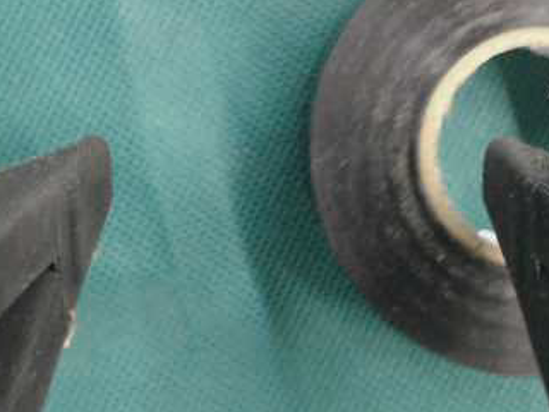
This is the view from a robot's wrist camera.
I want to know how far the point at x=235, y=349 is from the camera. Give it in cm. 18.4 cm
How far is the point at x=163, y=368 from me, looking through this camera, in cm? 18.3 cm
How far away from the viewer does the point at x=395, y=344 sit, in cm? 18.5 cm
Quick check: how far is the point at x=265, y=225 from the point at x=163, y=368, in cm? 2.9 cm
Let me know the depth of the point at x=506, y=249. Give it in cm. 15.3 cm
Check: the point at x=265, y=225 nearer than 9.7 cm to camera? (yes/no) no
